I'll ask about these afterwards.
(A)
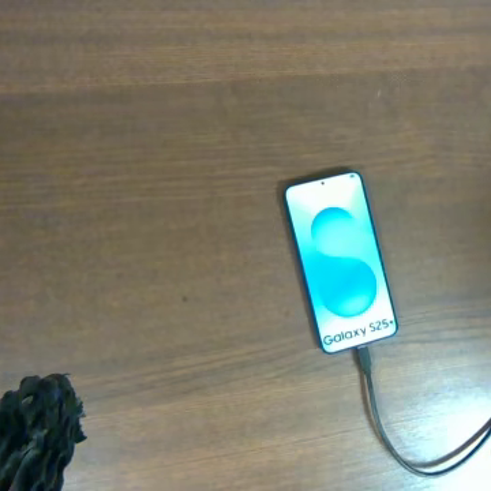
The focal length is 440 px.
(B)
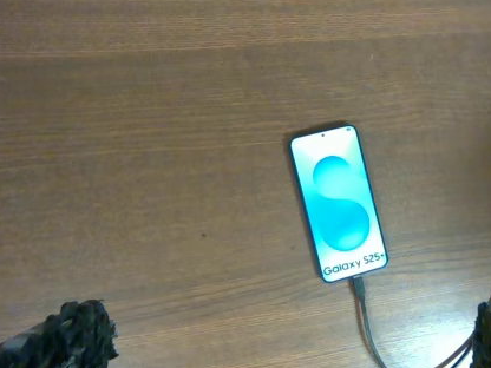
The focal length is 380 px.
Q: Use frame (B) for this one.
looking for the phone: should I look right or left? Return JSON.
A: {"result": "right"}
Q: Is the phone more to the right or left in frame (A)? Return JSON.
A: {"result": "right"}
